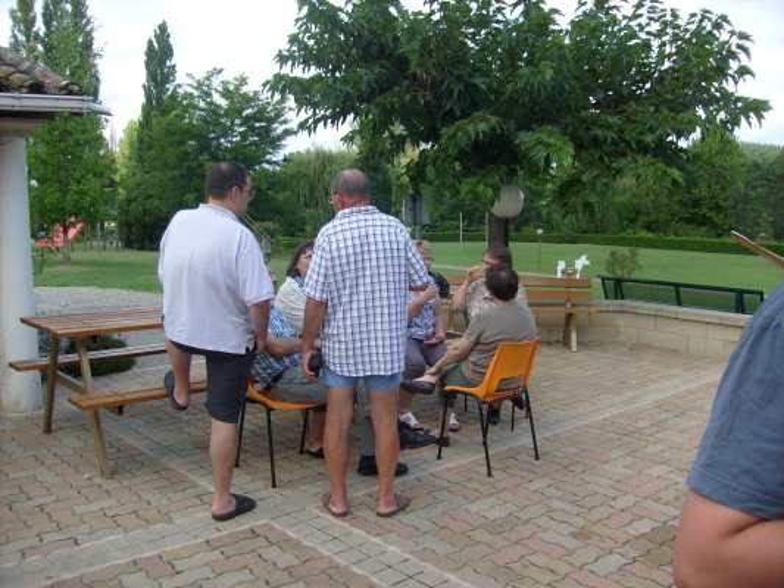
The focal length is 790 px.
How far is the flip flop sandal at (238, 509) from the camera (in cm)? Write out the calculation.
Edge pixels: (212, 518), (255, 500)
Actual span ≈ 23.3 cm
Apparent span = √((255 - 212)² + (518 - 500)²) = 47 px
Depth = focal length · actual span / apparent span = 790 · 23.3 / 47 = 391.6 cm
